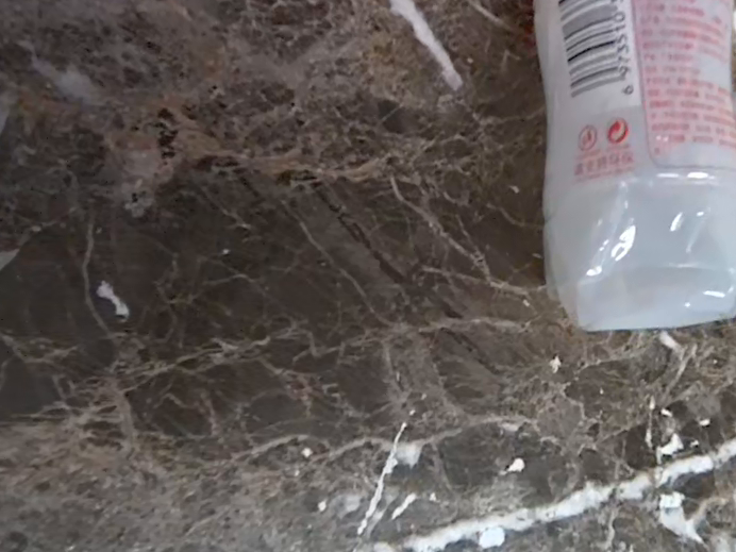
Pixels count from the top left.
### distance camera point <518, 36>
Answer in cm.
It's roughly 22.0 cm from the lens.

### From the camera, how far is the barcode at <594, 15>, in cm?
Around 17.4 cm.

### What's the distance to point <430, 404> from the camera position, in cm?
Point <430, 404> sits about 20.5 cm away.

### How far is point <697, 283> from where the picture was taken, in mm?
Depth: 160 mm.

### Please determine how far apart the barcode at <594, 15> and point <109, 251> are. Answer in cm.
Just about 13.1 cm.

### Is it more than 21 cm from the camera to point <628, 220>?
No

